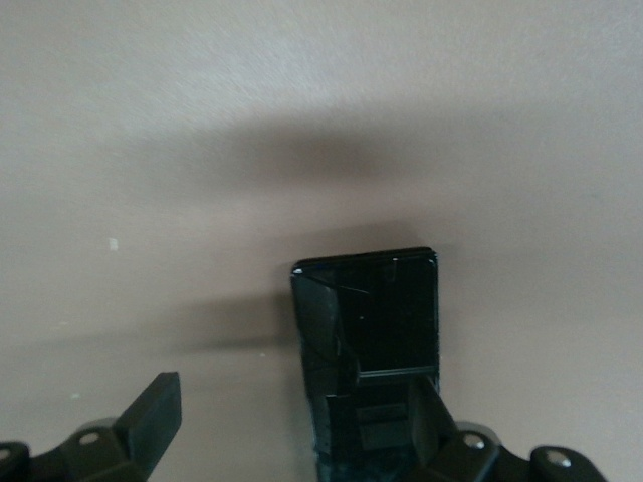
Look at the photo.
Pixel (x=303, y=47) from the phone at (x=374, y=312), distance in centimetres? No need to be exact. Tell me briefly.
Going straight from pixel (x=303, y=47) to the phone at (x=374, y=312) covers 13cm.
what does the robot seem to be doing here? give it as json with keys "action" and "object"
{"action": "reaching for or grasping", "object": "black phone-like object"}
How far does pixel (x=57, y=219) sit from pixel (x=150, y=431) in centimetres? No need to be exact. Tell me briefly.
Between pixel (x=150, y=431) and pixel (x=57, y=219), the distance is 11cm.
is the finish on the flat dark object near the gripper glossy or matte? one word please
glossy
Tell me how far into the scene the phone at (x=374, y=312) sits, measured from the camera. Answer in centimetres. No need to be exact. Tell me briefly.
The phone at (x=374, y=312) has a depth from the camera of 19cm.
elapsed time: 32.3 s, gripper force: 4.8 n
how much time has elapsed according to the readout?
the elapsed time is 32.3 s.
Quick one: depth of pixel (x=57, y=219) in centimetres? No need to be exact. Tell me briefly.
The camera is separated from pixel (x=57, y=219) by 18cm.
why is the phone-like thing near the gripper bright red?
it isn't red, it's a shiny black.
